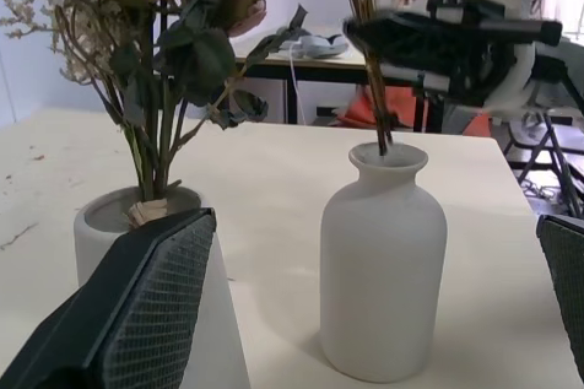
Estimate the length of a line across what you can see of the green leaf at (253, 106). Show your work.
True size ≈ 1.6 cm
Opposite edges: (236, 89), (264, 117)
Size in the image = √((264 − 236)² + (117 − 89)²) = 40 px
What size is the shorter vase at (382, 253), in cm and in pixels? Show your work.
True size ≈ 13.6 cm
Opposite edges: (377, 382), (387, 154)
Size in the image = √((387 − 377)² + (382 − 154)²) = 228 px
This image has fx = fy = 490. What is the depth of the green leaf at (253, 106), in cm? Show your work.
Depth = focal length × true size / size in the image = 490 × 1.6 / 40 = 19.6 cm
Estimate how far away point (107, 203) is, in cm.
20.0
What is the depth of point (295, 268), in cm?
39.9
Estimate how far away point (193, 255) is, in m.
0.090
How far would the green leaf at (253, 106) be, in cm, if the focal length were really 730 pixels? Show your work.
Depth = focal length × true size / size in the image = 730 × 1.6 / 40 = 29.2 cm
